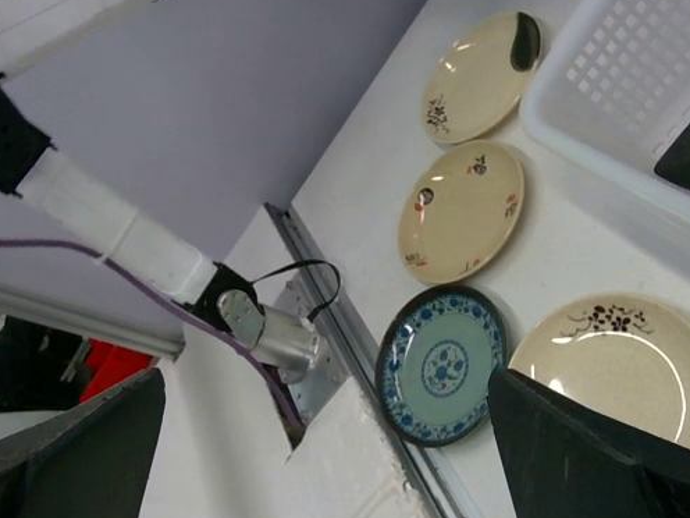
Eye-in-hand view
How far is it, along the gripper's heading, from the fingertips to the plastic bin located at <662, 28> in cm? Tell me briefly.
31.7 cm in the pointing direction.
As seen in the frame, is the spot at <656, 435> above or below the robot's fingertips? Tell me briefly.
The spot at <656, 435> appears below the robot's fingertips in the frame.
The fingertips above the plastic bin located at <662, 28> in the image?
No.
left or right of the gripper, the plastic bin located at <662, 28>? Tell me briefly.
Hmm, right.
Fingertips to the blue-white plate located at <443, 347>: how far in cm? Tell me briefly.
37.6 cm in a straight line.
